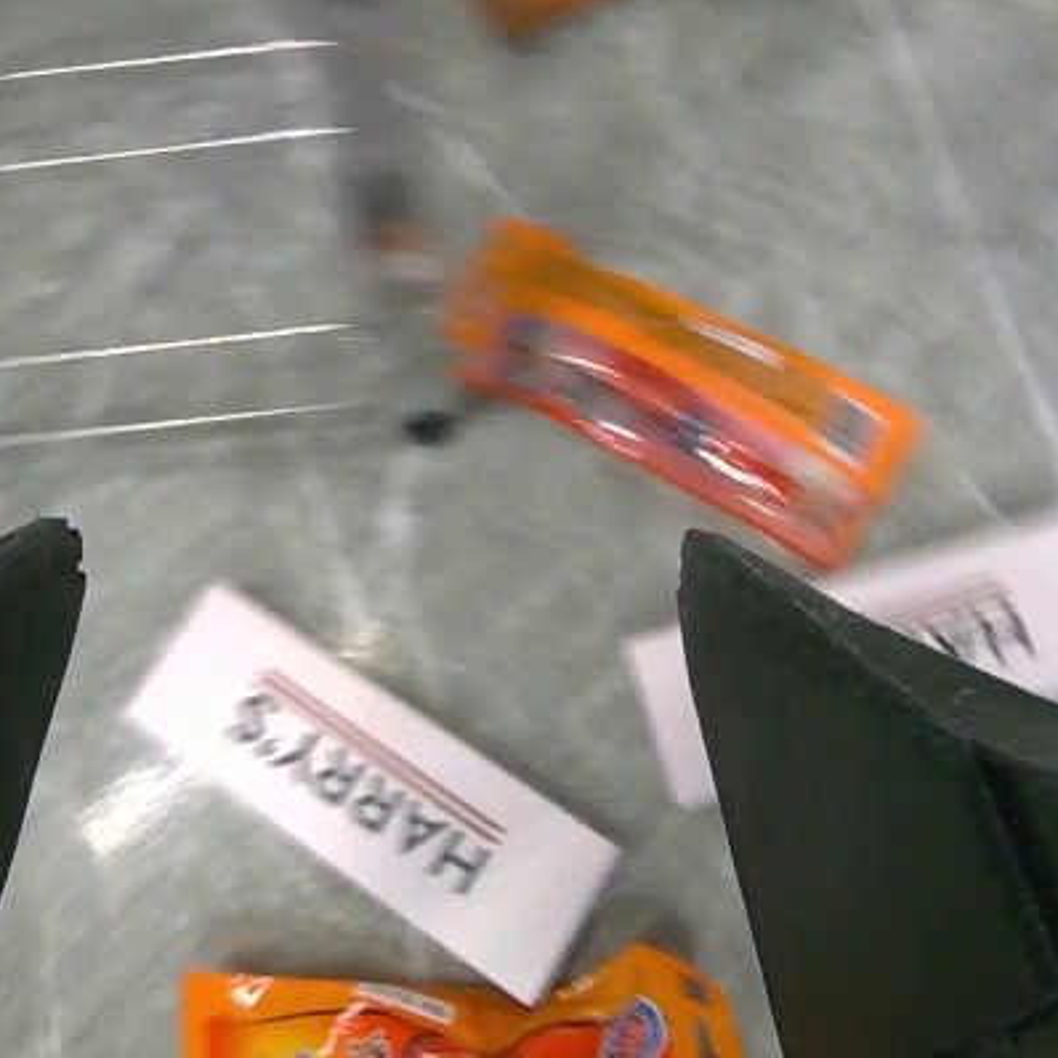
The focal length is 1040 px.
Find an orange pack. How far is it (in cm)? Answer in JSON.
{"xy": [644, 1006], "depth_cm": 32.7}
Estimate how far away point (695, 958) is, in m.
0.358
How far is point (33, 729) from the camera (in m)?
0.132
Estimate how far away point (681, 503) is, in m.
0.402
